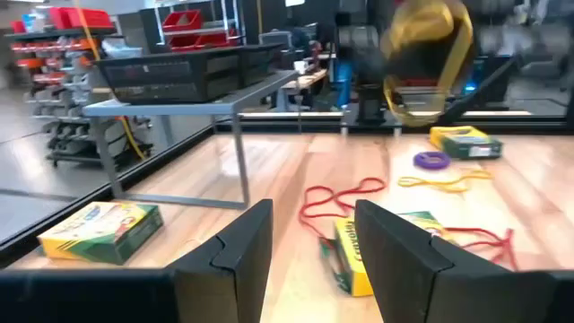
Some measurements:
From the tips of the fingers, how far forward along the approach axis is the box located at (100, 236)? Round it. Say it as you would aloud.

fifteen centimetres

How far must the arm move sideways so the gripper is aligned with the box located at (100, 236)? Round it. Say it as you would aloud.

left twenty centimetres

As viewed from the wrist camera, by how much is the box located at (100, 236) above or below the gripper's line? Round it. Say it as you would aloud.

down eleven centimetres

